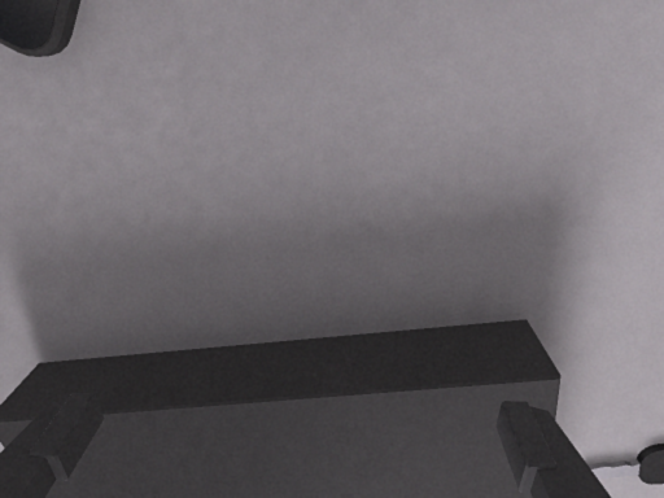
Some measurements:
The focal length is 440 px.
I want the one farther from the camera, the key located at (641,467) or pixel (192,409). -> key located at (641,467)
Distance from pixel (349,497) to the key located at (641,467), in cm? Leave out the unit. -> 13.1
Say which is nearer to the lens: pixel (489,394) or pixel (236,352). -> pixel (489,394)
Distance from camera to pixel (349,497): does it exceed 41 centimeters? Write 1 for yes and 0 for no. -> 0
